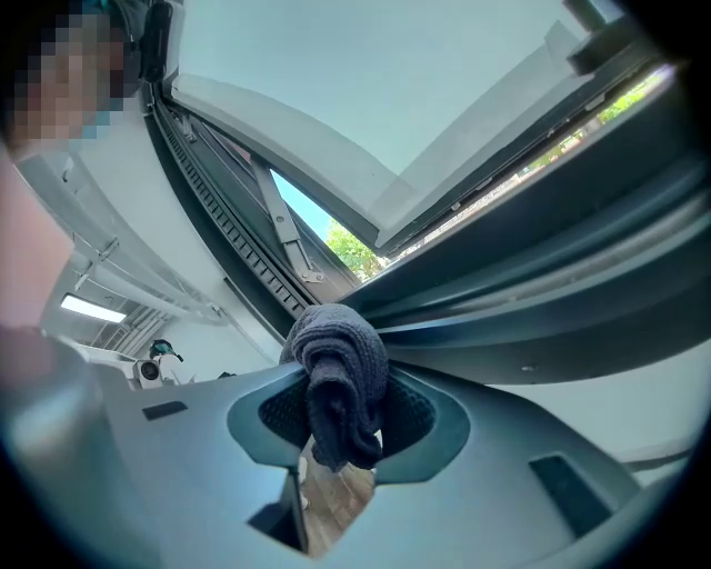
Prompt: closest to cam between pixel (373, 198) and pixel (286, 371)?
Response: Pixel (286, 371) is in front.

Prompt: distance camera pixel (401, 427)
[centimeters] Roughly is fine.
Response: 7 centimetres or so.

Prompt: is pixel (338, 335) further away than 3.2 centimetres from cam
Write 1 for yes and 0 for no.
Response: 1

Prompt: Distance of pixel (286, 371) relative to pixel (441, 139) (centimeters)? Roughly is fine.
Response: Close to 26 centimetres.

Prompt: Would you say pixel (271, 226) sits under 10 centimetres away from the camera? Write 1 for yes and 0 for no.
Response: 0

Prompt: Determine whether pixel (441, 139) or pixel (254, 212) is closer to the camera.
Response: Pixel (441, 139), I think.

